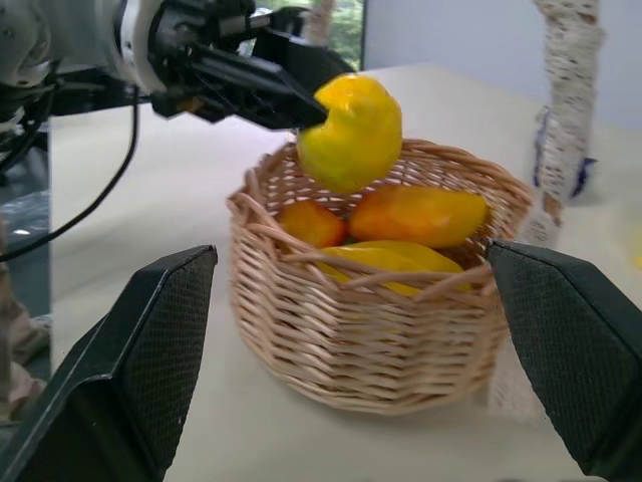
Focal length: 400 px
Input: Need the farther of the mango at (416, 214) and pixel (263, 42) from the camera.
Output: the mango at (416, 214)
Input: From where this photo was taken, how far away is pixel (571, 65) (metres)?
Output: 0.15 metres
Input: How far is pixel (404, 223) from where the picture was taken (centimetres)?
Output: 29 centimetres
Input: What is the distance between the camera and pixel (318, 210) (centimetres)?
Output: 30 centimetres
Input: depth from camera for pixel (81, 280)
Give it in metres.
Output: 0.32 metres
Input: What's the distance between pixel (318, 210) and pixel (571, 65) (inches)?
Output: 7 inches
